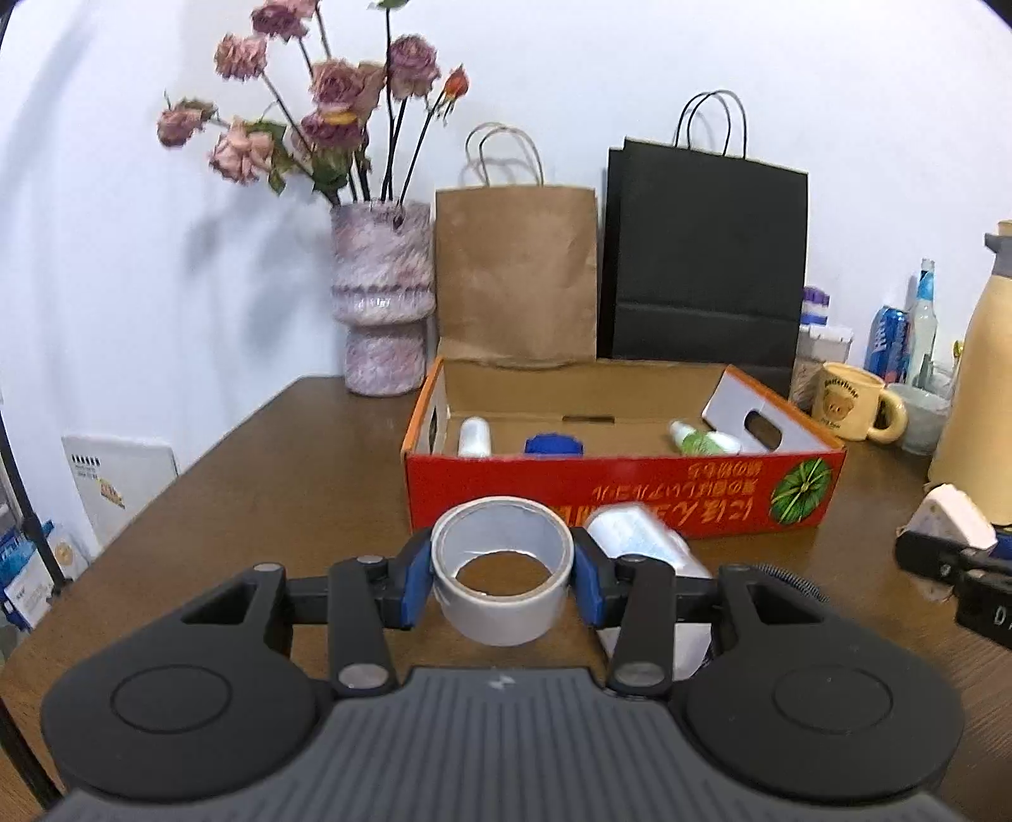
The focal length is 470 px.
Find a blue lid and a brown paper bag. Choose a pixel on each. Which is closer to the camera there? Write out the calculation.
Blue lid: pixel (554, 443), depth ≈ 42.1 cm
Brown paper bag: pixel (515, 271), depth ≈ 56.4 cm
Depths: 42.1 < 56.4
Answer: blue lid
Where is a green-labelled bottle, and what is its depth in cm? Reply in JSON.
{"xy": [701, 440], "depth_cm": 40.2}
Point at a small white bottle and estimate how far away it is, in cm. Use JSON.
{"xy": [475, 436], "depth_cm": 40.6}
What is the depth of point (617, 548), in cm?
21.1
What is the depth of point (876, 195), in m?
0.533
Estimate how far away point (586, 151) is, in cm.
55.8
